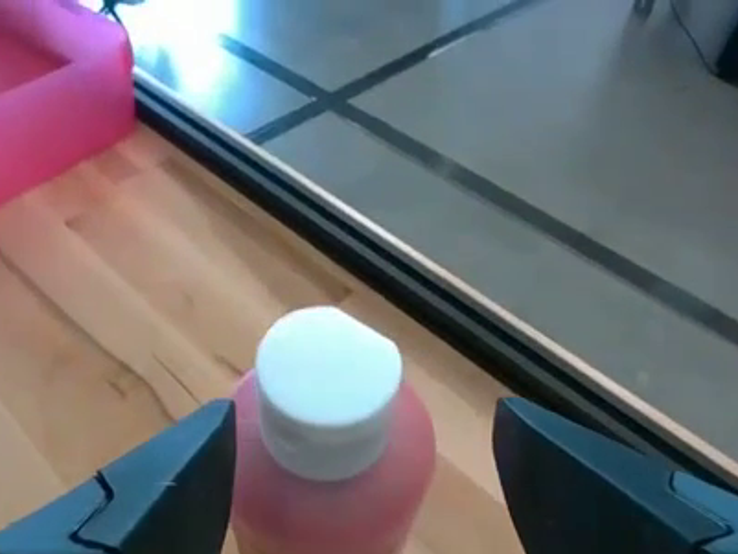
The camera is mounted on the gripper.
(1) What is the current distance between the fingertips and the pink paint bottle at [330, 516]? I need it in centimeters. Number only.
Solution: 2.5
